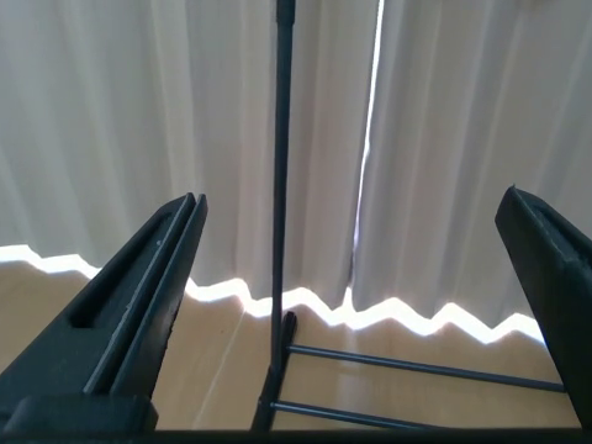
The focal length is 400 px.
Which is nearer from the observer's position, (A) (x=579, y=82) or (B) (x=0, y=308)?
(A) (x=579, y=82)

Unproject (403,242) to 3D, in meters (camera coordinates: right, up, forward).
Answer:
(0.266, -0.049, 0.997)

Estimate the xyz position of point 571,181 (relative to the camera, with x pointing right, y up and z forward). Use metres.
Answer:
(0.596, 0.088, 0.841)

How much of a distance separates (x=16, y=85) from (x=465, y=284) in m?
1.210

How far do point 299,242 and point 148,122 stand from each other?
47.2 centimetres

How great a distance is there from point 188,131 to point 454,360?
842 millimetres

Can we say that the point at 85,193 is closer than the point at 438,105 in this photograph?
No

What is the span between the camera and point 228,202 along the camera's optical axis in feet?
3.450

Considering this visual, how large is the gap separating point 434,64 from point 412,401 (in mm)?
717

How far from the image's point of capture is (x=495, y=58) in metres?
0.746

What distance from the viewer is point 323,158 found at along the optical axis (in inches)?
37.26

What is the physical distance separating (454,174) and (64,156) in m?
0.965

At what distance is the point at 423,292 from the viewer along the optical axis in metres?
1.039

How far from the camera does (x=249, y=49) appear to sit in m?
0.830

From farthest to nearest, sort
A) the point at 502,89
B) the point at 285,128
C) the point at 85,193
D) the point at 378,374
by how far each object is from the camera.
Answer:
1. the point at 85,193
2. the point at 378,374
3. the point at 502,89
4. the point at 285,128

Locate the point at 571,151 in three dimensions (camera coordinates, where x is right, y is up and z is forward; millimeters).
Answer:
(570, 148, 804)

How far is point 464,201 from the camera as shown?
894 millimetres

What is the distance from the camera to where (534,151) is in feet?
2.648

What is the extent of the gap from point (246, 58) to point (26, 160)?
0.696 metres

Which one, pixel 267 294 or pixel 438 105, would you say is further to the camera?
pixel 267 294

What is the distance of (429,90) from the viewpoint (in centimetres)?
81.7

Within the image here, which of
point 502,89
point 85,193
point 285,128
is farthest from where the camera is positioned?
point 85,193

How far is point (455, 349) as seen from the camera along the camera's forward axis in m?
1.001
